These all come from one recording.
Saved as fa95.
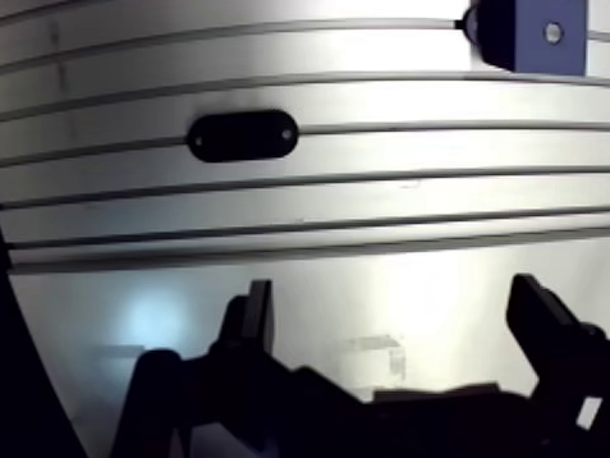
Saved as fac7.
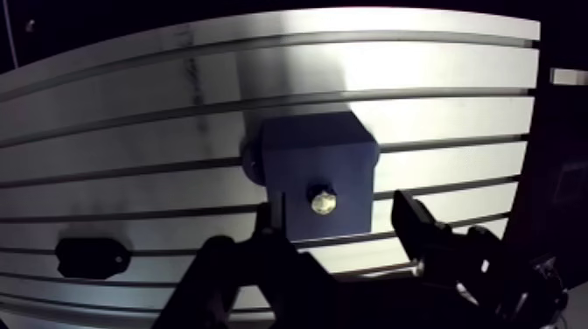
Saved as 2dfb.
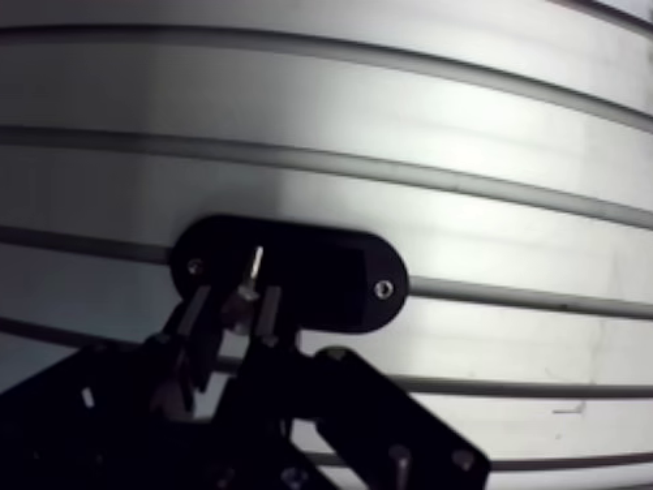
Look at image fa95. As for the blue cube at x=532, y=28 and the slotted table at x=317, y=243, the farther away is the slotted table.
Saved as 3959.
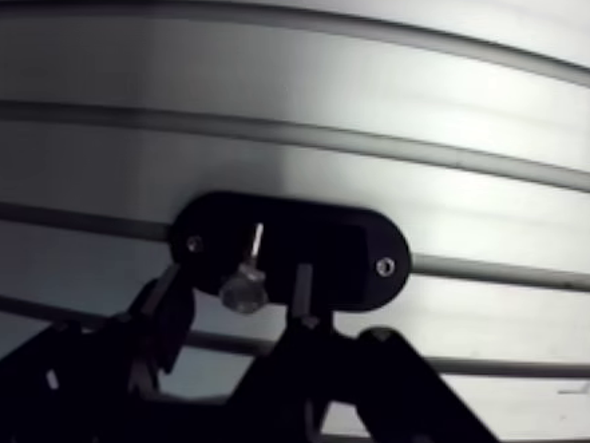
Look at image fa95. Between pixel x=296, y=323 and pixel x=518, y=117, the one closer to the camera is pixel x=518, y=117.
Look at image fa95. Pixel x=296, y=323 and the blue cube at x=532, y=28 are 38 centimetres apart.
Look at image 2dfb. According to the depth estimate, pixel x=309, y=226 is 22 centimetres from the camera.
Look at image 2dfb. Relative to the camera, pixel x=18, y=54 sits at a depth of 20 centimetres.
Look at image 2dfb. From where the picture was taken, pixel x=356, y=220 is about 22 centimetres away.
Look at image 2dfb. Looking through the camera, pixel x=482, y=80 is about 21 centimetres away.
